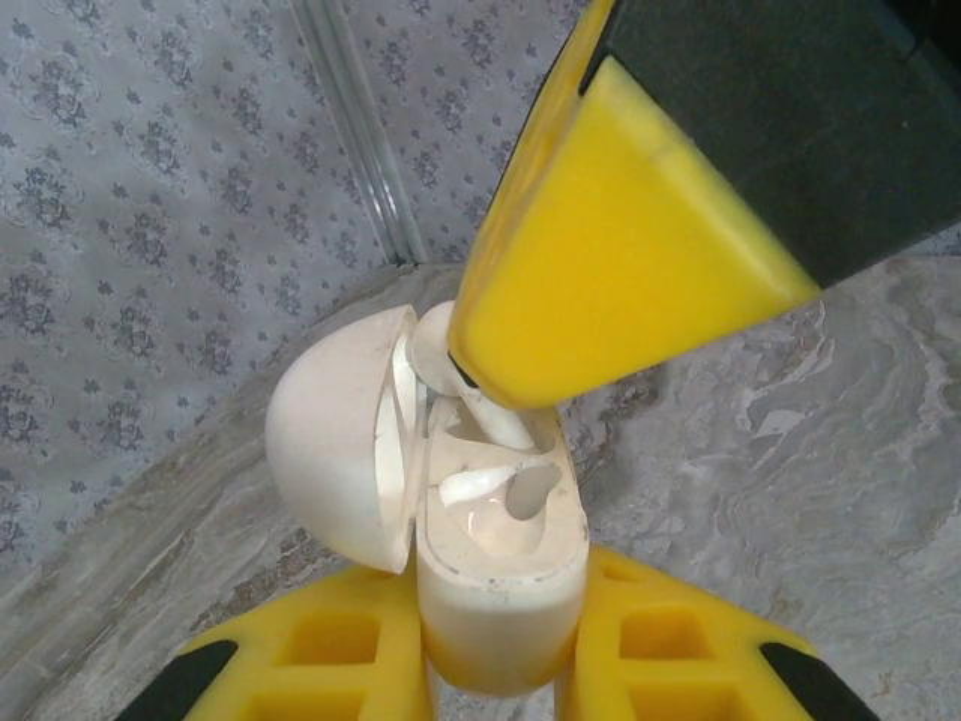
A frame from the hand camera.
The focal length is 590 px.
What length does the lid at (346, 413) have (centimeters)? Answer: 3.0
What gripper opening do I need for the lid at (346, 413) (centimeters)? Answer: 1.9
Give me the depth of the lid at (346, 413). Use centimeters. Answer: 7.0
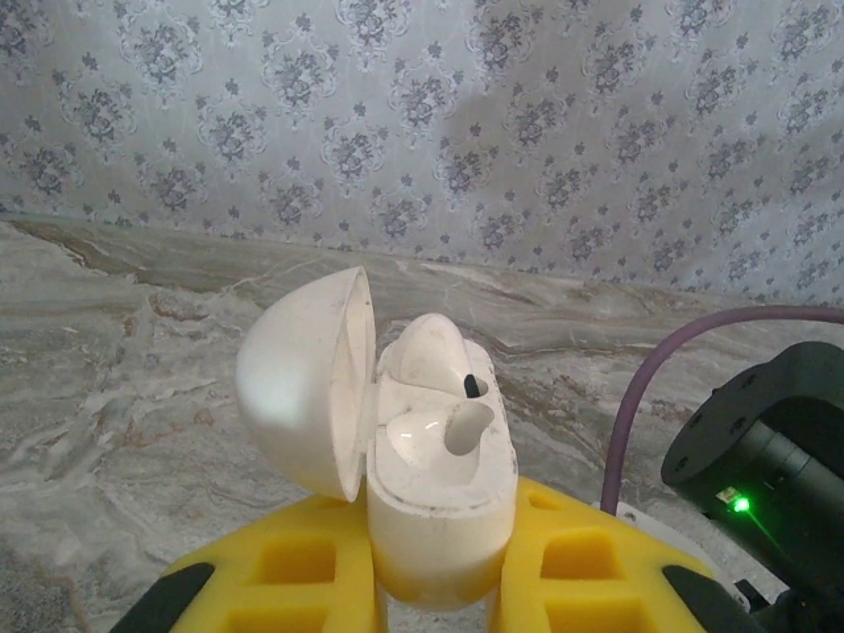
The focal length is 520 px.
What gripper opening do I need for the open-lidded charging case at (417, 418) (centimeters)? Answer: 4.7
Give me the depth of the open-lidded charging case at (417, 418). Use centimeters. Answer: 7.5
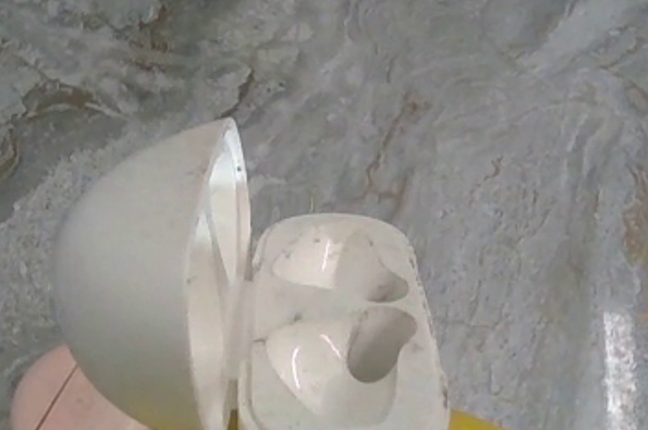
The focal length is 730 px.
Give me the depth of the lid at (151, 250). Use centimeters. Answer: 6.4
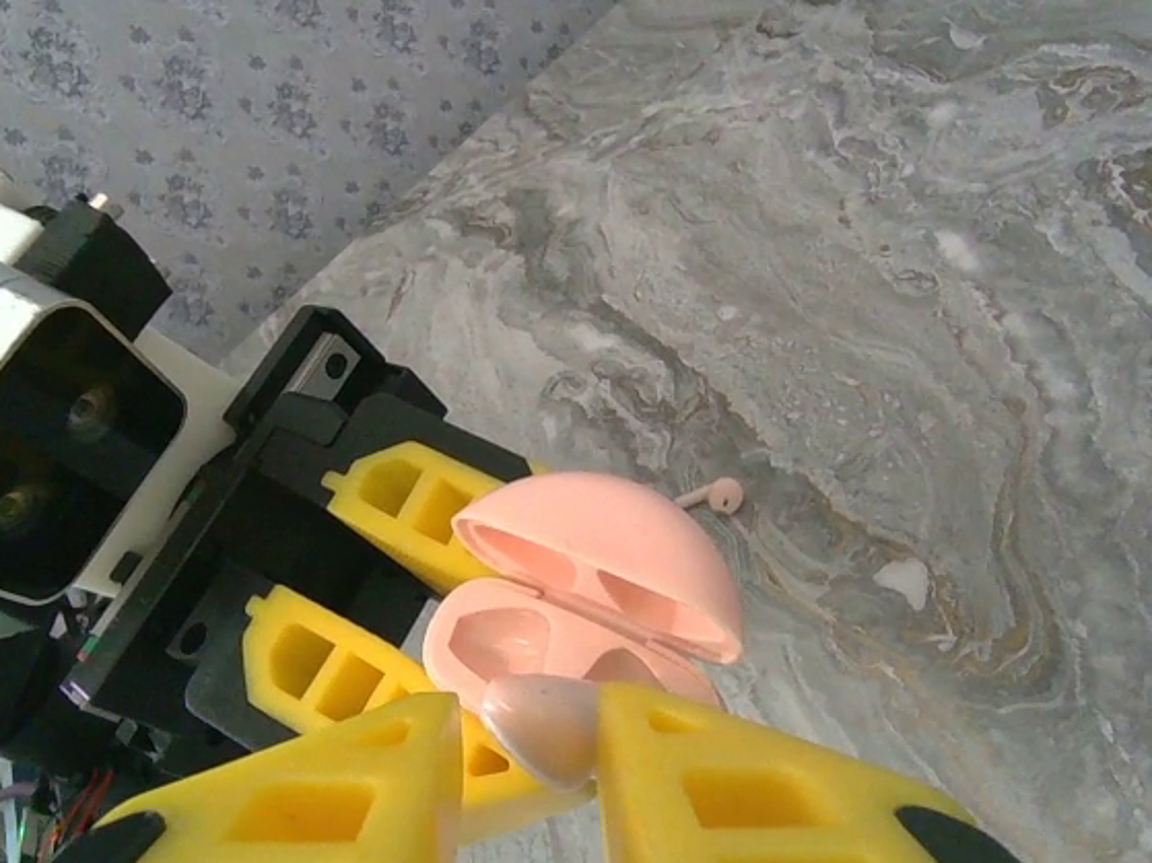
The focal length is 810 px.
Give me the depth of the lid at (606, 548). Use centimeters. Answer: 11.3
